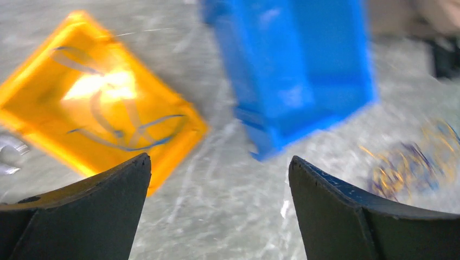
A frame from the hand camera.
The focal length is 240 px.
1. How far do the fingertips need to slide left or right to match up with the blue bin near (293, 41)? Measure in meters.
right by 0.101
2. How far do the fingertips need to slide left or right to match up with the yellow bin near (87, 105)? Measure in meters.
left by 0.169
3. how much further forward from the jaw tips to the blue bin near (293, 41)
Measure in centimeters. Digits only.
25.2
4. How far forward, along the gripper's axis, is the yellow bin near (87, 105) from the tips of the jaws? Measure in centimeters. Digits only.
12.2
